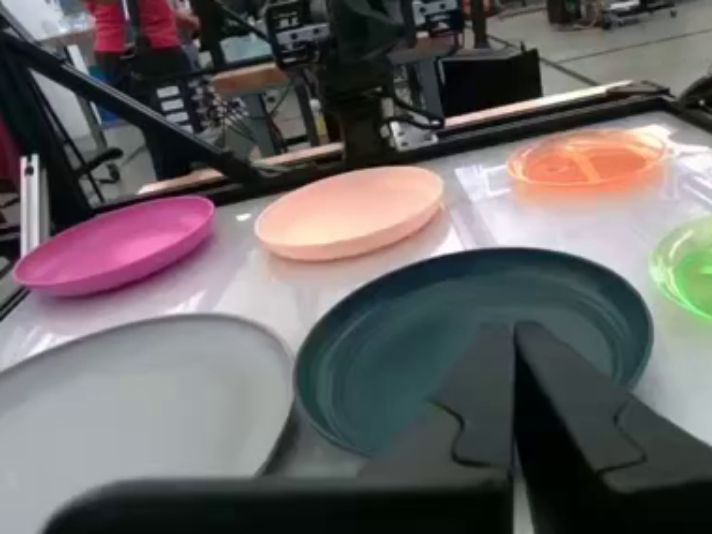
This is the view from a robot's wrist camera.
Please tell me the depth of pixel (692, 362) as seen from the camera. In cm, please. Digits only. 30.7
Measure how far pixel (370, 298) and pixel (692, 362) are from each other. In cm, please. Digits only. 20.1
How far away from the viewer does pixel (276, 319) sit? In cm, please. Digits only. 47.1
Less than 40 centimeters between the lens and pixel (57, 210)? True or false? false
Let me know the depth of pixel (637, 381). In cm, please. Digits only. 27.8
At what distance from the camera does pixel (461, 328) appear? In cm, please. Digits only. 38.3
